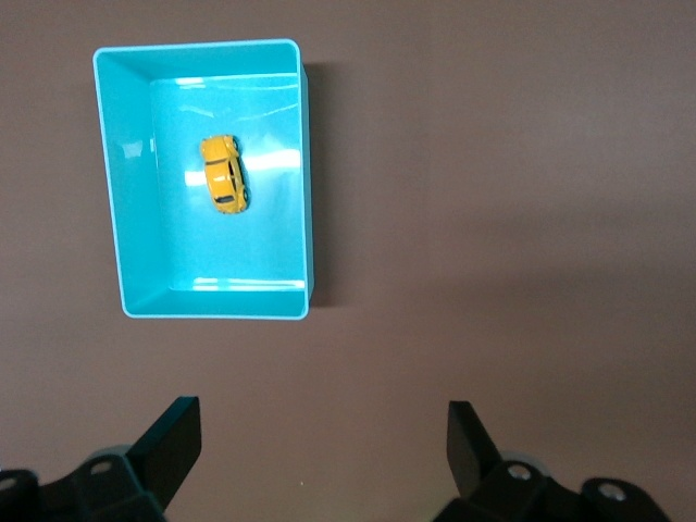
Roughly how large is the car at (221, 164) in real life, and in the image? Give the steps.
True size ~ 10.3 cm
Endpoints: (216, 136), (232, 213)
Size in pixels = sqrt((232 - 216)**2 + (213 - 136)**2) = 79 px
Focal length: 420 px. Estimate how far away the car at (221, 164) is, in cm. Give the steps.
Depth = focal length * true size / size in pixels = 420 * 10.3 / 79 = 54.8 cm
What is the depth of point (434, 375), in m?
0.622
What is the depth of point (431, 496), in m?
0.659
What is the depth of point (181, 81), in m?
0.573
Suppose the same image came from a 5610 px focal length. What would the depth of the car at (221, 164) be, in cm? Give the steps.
Depth = focal length * true size / size in pixels = 5610 * 10.3 / 79 = 731.4 cm
